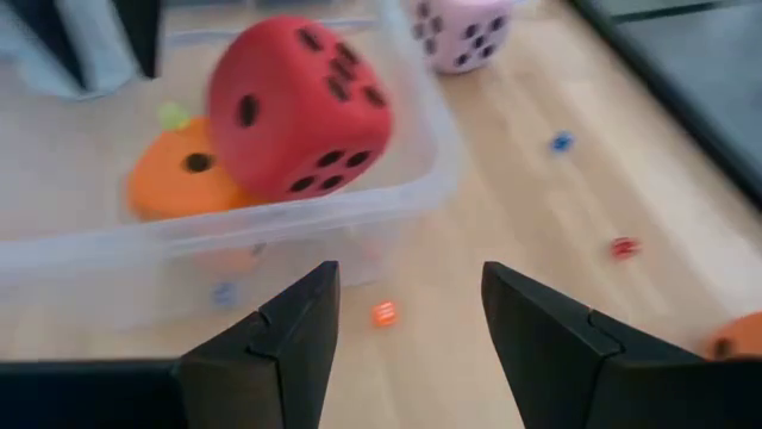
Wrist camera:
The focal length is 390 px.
Is the red die more than 70 millimeters in width?
Yes.
Please tell me the depth of the red die as seen from the camera.
~190 millimeters.
